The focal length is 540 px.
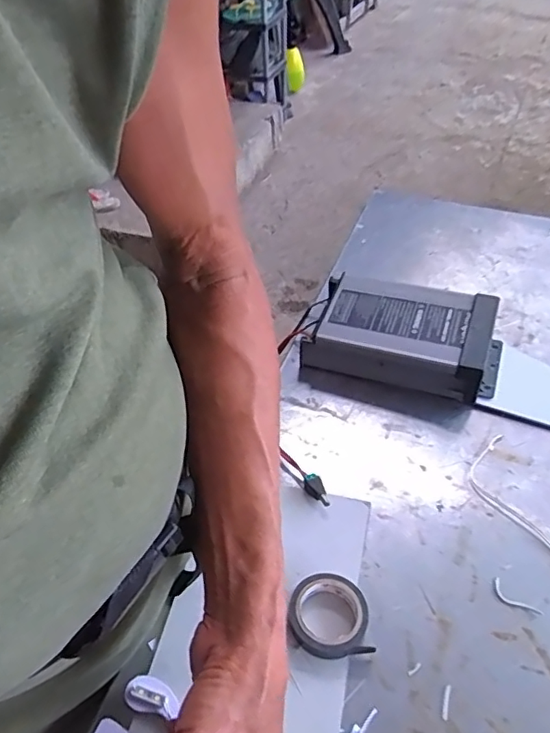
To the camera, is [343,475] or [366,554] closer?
[366,554]

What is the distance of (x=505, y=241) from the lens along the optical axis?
72.6 cm

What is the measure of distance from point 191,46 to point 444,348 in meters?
0.37

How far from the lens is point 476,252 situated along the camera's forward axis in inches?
28.08

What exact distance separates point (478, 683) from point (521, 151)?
2476mm

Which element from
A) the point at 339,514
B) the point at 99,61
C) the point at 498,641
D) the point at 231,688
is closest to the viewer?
the point at 99,61

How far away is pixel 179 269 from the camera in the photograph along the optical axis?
0.36 m

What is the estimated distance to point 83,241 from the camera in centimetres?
26.1

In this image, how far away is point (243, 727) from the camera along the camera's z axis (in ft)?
0.87

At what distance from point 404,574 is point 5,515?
13.15 inches

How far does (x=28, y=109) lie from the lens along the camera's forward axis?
6.87 inches

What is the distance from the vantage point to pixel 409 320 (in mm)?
570

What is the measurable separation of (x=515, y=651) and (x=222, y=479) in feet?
0.85

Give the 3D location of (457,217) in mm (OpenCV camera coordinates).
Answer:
(250, -204, 787)

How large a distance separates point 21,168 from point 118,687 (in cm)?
36.5

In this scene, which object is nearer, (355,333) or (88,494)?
(88,494)

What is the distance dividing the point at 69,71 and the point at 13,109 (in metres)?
0.04

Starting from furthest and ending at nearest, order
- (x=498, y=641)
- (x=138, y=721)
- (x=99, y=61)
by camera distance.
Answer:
(x=498, y=641) > (x=138, y=721) > (x=99, y=61)

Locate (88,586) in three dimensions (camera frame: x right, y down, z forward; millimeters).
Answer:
(-90, 105, 248)

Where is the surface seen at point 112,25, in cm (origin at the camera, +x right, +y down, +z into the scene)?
(-5.7, -11.9, 19.3)

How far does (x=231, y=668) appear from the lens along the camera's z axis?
278 millimetres

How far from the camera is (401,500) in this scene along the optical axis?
0.48 m

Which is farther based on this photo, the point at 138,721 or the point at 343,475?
the point at 343,475
